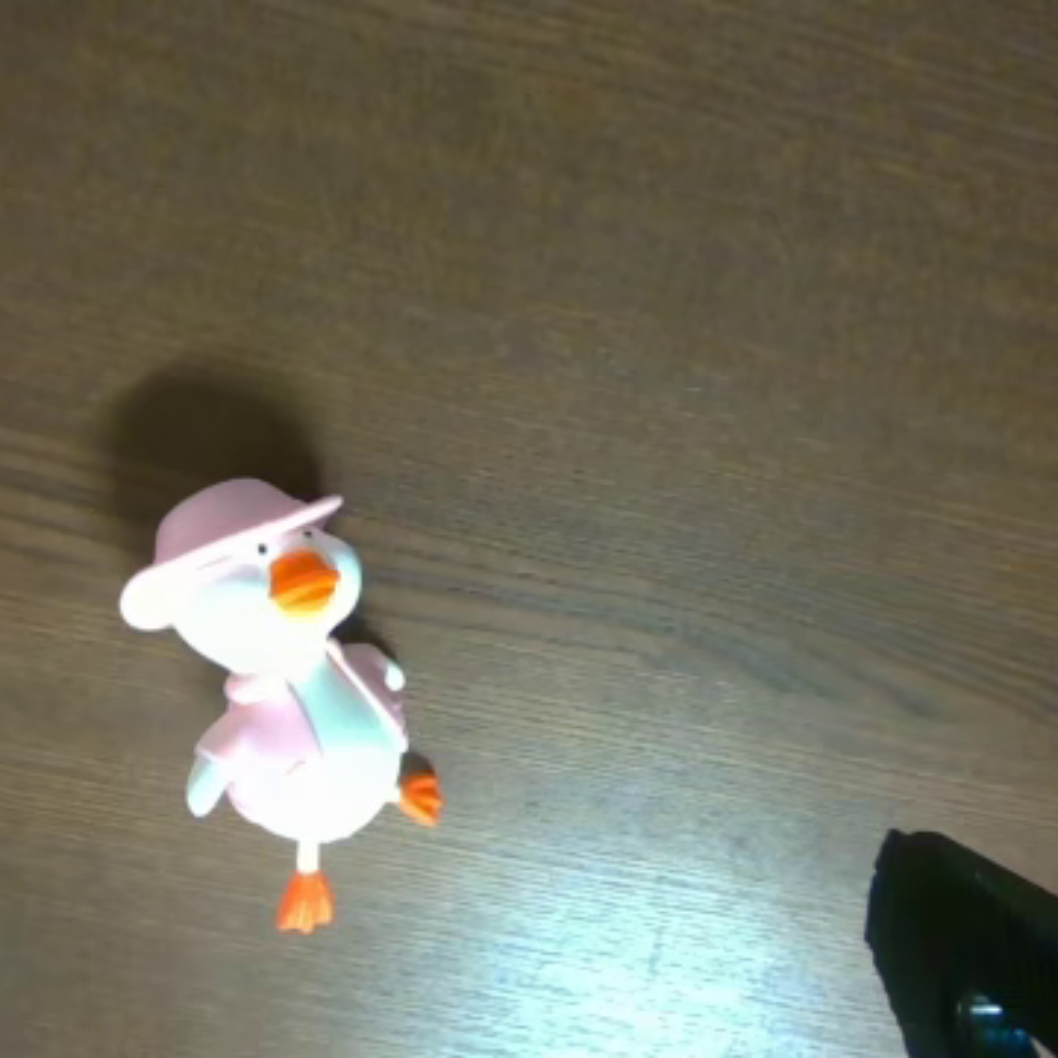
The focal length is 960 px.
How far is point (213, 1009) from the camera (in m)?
0.316
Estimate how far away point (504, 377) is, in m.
0.297
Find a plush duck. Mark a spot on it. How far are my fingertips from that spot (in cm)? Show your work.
Where the fingertips would meet: at (436, 875), depth ≈ 9.5 cm
Plush duck: at (248, 583), depth ≈ 24.9 cm
Forward = object depth - fingertip depth = 24.9 - 9.5 = 15.4 cm
Right of the fingertips ≈ -4.9 cm
Down from the fingertips ≈ -2.0 cm
Total distance = sqrt(forward^2 + right^2 + down^2) = sqrt(15.4^2 + (-4.9)^2 + (-2.0)^2) = 16.3 cm
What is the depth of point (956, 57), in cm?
29.7
